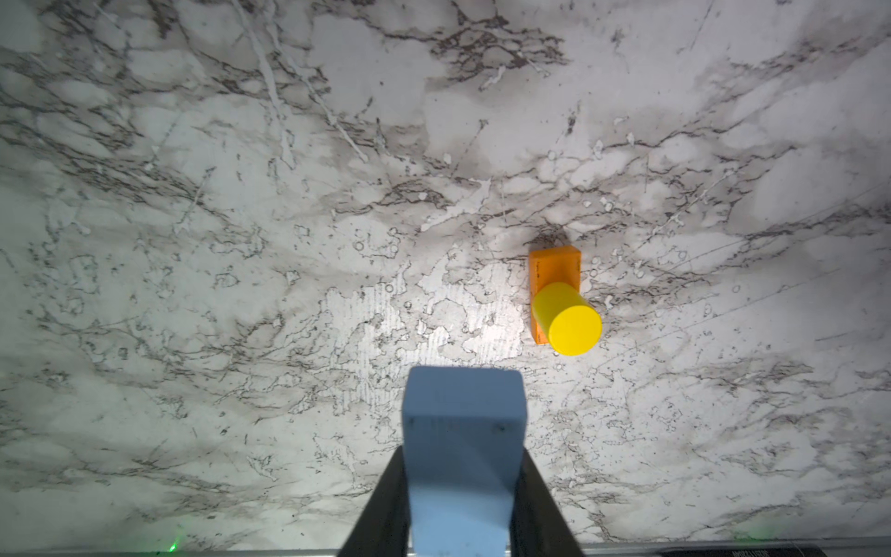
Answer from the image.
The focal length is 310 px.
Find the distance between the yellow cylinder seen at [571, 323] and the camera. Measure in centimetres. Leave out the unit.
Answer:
16.8
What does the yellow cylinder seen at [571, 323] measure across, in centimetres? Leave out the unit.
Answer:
2.7
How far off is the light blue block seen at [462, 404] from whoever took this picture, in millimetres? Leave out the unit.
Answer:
71
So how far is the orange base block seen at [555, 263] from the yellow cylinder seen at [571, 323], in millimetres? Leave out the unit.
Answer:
37
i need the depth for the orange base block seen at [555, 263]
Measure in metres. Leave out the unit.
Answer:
0.187
